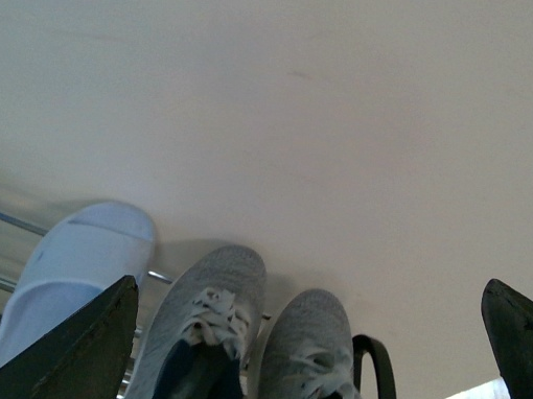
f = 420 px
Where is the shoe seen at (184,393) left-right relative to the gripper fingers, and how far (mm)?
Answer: 71 mm to the left.
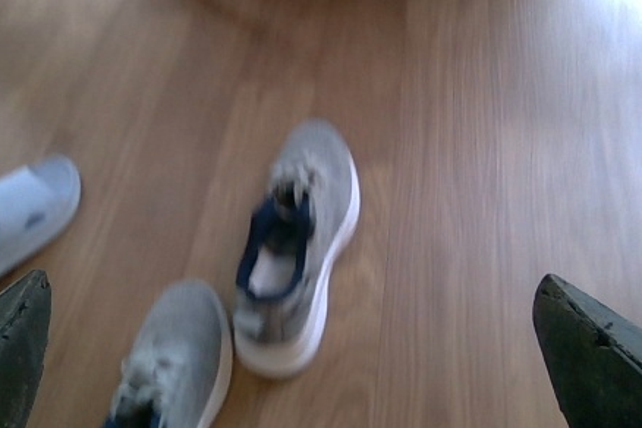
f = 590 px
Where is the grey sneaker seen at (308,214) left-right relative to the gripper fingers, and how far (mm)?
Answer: 49 mm to the right.
